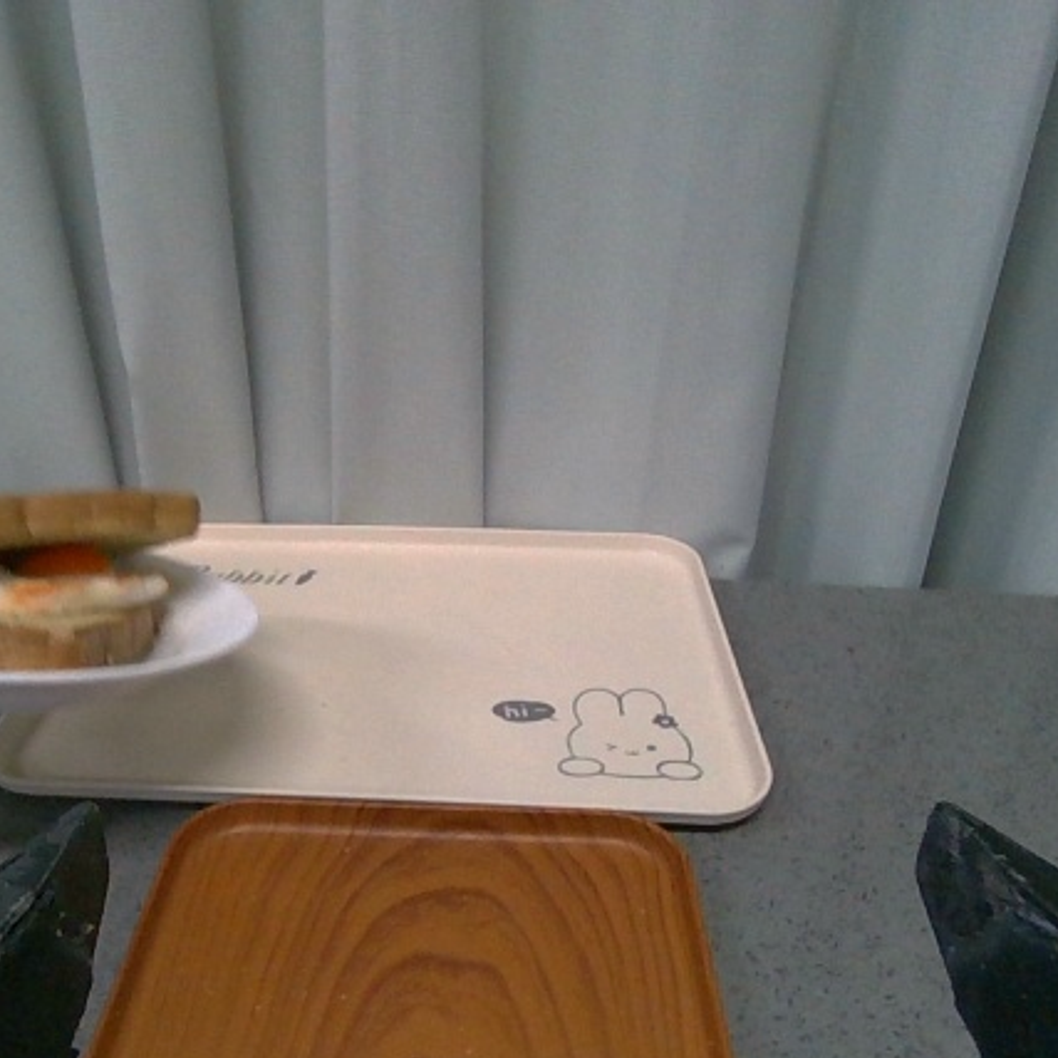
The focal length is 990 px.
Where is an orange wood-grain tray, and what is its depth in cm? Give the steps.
Location: (407, 997)
Opposite edges: (112, 994), (717, 994)
Size in pixels = 717 - 112 = 605 px
True size ~ 22.3 cm
Distance from the camera = focal length * true size / size in pixels = 990 * 22.3 / 605 = 36.5 cm
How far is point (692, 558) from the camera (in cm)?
63.0
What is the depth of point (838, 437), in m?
0.604
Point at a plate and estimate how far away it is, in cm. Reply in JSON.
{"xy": [209, 620], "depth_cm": 44.5}
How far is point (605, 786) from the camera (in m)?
0.465
